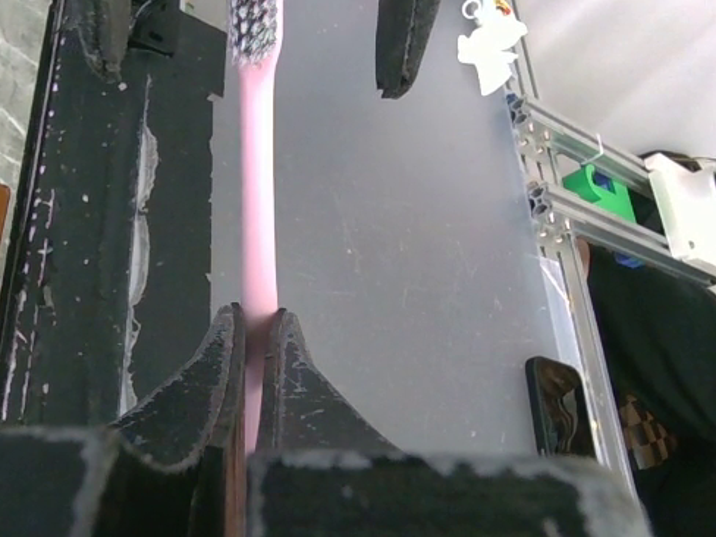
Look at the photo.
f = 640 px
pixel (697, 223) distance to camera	0.864 m
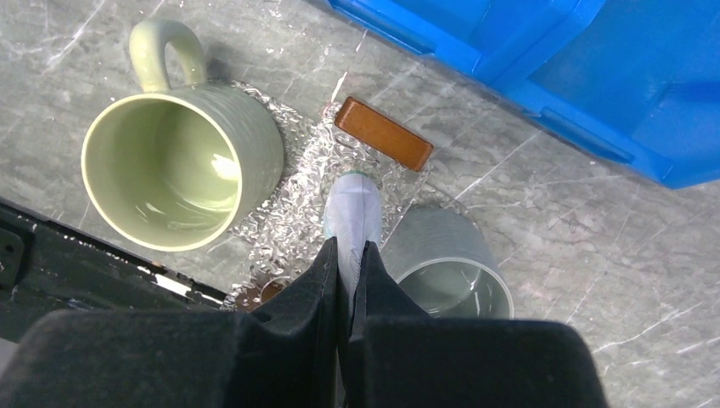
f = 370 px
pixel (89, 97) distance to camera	0.279 m
